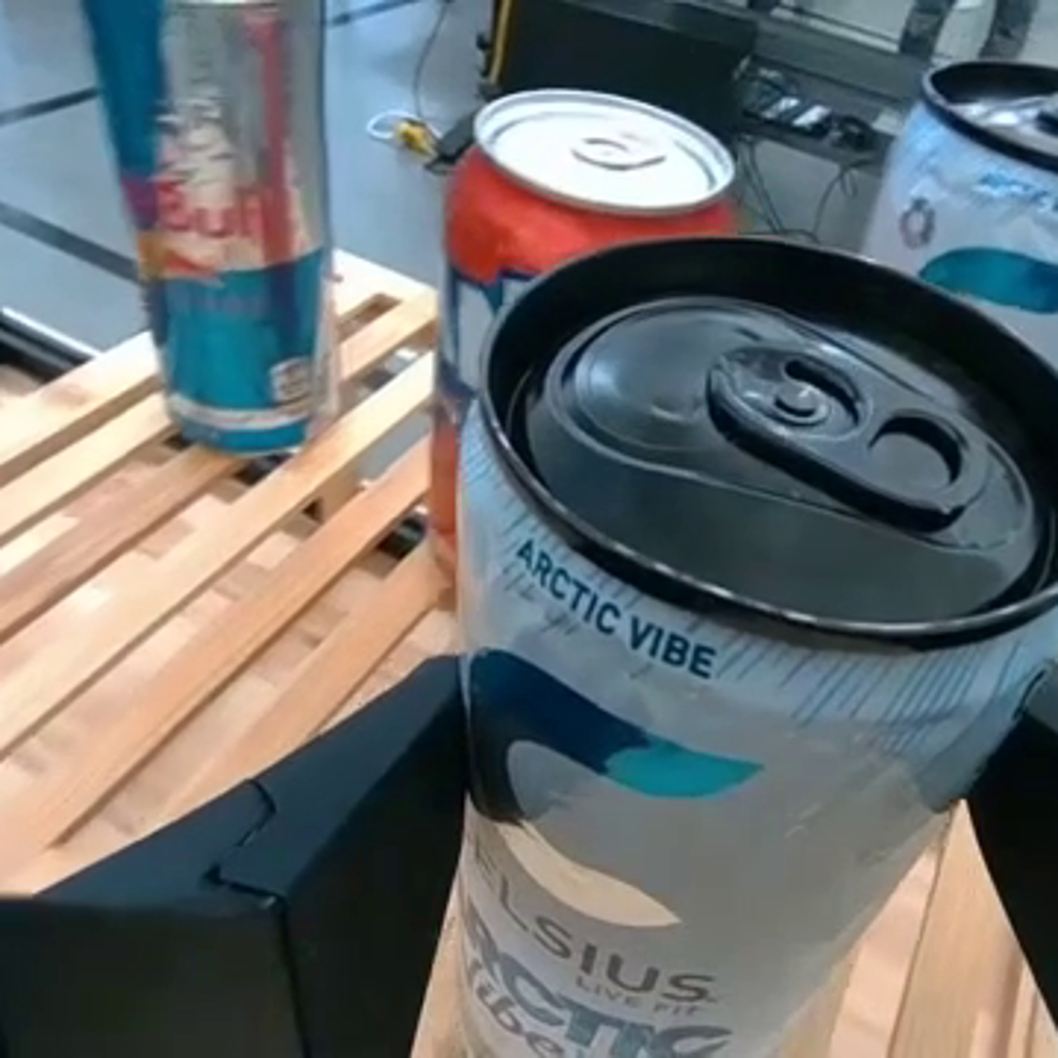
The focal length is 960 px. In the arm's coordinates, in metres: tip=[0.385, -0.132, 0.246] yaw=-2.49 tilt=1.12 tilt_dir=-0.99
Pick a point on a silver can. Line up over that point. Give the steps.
Silver can: pixel (792, 480)
Where the gripper would land: (730, 701)
Error right in the image: about -0.004 m
Error up in the image: about -0.003 m
Image right, in the arm's axes = (cos(yaw), sin(yaw)) = (cos(-2.49), sin(-2.49)) = (-0.795, -0.606)
Image up, in the arm's axes = (-sin(yaw), cos(yaw)) = (0.606, -0.795)
Move = error right * image right + error up * image up = -0.004 * (-0.795, -0.606) + (-0.003) * (0.606, -0.795) = (0.001, 0.005) m
New position = tip + move = (0.385, -0.132) + (0.001, 0.005) = (0.386, -0.127) m
Distance to move = sqrt(0.001^2 + 0.005^2) = 0.005 m
Lined up before moving (within 0.02 m)? 0.005 < 0.02, so yes
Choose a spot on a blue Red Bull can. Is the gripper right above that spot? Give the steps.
Blue Red Bull can: pixel (210, 63)
Where the gripper would land: (730, 701)
Error right in the image: about -0.109 m
Error up in the image: about 0.166 m
Image right, in the arm's axes = (cos(yaw), sin(yaw)) = (cos(-2.49), sin(-2.49)) = (-0.795, -0.606)
Image up, in the arm's axes = (-sin(yaw), cos(yaw)) = (0.606, -0.795)
Move = error right * image right + error up * image up = -0.109 * (-0.795, -0.606) + 0.166 * (0.606, -0.795) = (0.187, -0.066) m
New position = tip + move = (0.385, -0.132) + (0.187, -0.066) = (0.572, -0.198) m
Distance to move = sqrt(0.187^2 + (-0.066)^2) = 0.198 m
Lined up (within 0.02 m)? 0.198 >= 0.02, so no
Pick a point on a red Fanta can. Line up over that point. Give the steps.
Red Fanta can: pixel (589, 174)
Where the gripper would land: (730, 701)
Error right in the image: about -0.021 m
Error up in the image: about 0.119 m
Image right, in the arm's axes = (cos(yaw), sin(yaw)) = (cos(-2.49), sin(-2.49)) = (-0.795, -0.606)
Image up, in the arm's axes = (-sin(yaw), cos(yaw)) = (0.606, -0.795)
Move = error right * image right + error up * image up = -0.021 * (-0.795, -0.606) + 0.119 * (0.606, -0.795) = (0.089, -0.082) m
New position = tip + move = (0.385, -0.132) + (0.089, -0.082) = (0.474, -0.214) m
Distance to move = sqrt(0.089^2 + (-0.082)^2) = 0.121 m
Lined up before moving (within 0.02 m)? 0.121 >= 0.02, so no
